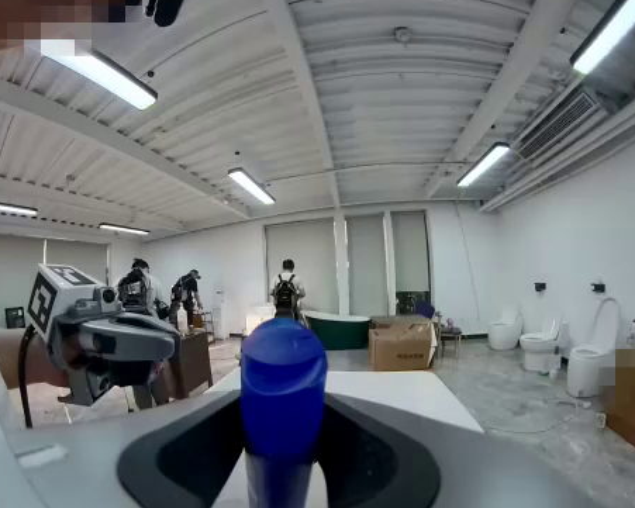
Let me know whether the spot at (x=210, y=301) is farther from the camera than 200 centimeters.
Yes

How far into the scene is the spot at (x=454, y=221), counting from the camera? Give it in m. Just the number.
4.258

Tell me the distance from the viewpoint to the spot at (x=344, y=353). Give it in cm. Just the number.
347.8

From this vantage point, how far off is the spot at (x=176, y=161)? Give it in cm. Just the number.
244.3

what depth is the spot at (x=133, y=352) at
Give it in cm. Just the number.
15.1

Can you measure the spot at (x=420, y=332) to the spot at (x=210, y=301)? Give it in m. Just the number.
4.562

